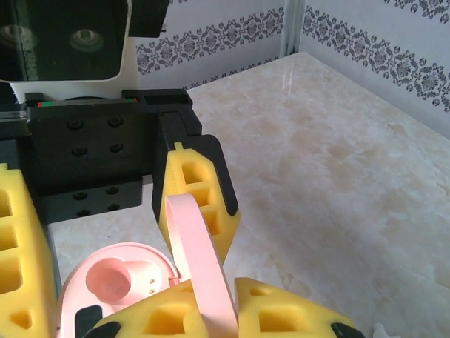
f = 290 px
If the gripper were to line up with the white earbud at (x=385, y=335), would it shift left or right? Tell me briefly.
Pretty sure it's right.

In the left-right direction, how far is the raised lid at (x=196, y=252) from the fingers (inches)? Tell me briefly.
It comes to 0.3 inches left.

In gripper-forward terms, how far away is the white earbud at (x=385, y=335) from the tips (inches)? Tell me briefly.
Looks like 5.9 inches.

